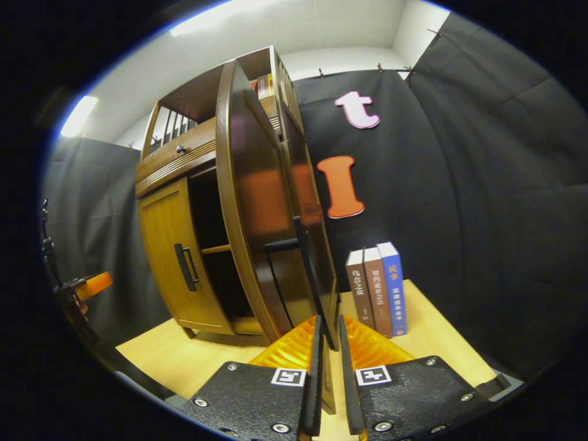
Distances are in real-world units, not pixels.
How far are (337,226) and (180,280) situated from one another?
70.7 centimetres

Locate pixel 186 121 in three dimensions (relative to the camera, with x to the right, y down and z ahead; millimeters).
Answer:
(-636, -628, 857)

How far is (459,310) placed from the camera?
705 millimetres

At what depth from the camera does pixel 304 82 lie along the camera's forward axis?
922 millimetres

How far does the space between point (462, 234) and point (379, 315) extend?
737 millimetres

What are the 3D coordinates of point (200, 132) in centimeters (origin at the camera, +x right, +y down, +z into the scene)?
(-28.1, -28.6, 47.2)

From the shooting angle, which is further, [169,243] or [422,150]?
[422,150]

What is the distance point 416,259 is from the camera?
80.0 centimetres

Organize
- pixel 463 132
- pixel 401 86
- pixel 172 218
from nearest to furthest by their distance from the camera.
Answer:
pixel 172 218 < pixel 463 132 < pixel 401 86

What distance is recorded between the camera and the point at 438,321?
38.1 cm

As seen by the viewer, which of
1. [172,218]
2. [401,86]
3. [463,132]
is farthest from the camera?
[401,86]

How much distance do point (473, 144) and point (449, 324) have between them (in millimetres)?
879

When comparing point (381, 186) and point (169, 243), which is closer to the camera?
point (169, 243)

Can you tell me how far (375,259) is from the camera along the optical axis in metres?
0.410

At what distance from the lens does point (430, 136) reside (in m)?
0.745

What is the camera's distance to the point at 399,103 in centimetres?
78.0

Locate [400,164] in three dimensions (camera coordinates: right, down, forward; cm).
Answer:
(50.2, -31.3, 80.6)

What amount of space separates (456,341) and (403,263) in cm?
58.7

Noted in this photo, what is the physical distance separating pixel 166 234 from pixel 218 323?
1.133 ft

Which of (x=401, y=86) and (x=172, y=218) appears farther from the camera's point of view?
(x=401, y=86)

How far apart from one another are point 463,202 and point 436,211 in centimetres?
17.0

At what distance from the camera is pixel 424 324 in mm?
399

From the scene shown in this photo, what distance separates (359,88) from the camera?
2.751ft
